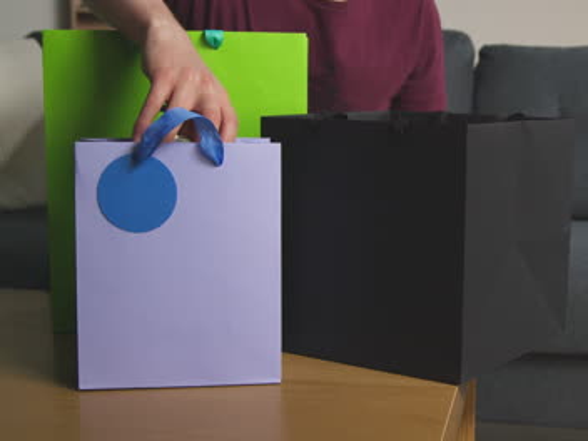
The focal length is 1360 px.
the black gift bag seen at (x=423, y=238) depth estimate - 1.28 m
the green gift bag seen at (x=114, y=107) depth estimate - 1.47 m
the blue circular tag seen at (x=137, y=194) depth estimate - 1.24 m
